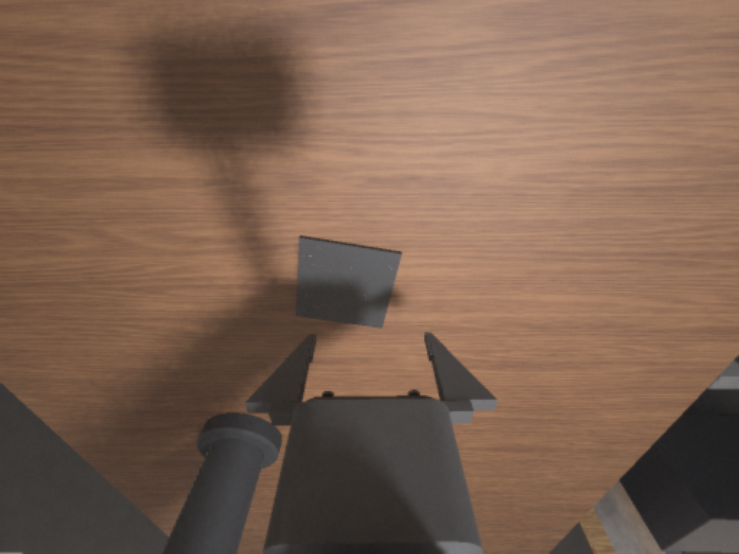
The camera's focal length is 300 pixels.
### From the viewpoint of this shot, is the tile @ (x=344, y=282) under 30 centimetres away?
yes

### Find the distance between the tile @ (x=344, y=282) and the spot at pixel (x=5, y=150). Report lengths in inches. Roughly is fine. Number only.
9

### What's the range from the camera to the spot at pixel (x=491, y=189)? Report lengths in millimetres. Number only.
188

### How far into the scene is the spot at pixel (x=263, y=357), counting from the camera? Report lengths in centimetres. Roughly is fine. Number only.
28

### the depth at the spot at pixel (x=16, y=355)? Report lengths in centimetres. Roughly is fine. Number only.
28

